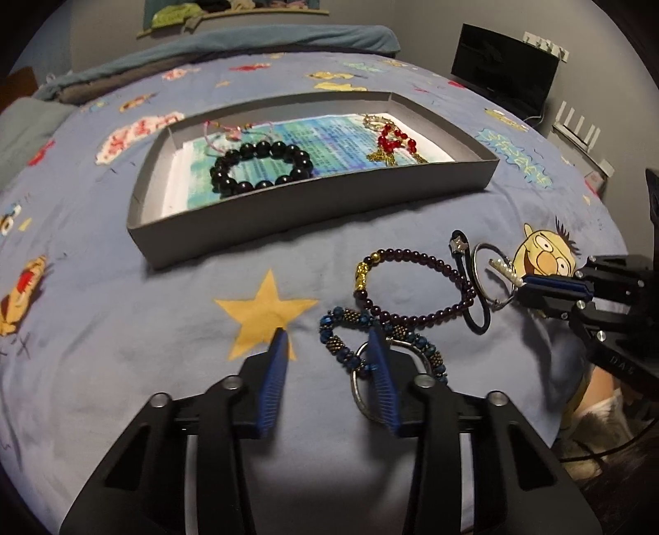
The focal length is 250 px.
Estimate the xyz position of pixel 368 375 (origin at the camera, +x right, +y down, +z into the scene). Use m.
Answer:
(0.019, 0.052, 0.120)

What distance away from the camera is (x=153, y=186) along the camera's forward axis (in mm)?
160

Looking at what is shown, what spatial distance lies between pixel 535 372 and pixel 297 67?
0.775m

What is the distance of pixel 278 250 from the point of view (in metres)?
0.145

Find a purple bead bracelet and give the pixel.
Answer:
[416, 288]

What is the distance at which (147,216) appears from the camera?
138mm

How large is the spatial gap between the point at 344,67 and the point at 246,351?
30.45 inches

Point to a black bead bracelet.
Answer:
(260, 170)

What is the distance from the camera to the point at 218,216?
0.403 feet

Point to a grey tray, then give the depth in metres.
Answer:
(312, 205), 0.145 metres

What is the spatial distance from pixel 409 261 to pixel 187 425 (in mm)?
141

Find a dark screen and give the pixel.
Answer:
(502, 74)

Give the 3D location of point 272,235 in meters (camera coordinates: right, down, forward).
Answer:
(-0.035, -0.023, 0.150)

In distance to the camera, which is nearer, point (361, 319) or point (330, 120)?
point (361, 319)

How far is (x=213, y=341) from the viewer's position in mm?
114

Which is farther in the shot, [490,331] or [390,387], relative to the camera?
[490,331]

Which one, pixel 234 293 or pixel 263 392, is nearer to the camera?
pixel 263 392

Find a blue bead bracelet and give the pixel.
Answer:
(338, 344)

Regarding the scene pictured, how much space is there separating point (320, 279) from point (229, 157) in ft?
0.472

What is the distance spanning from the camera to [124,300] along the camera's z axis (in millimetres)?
115

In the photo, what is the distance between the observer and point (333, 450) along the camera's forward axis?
98 millimetres

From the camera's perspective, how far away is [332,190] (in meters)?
0.141
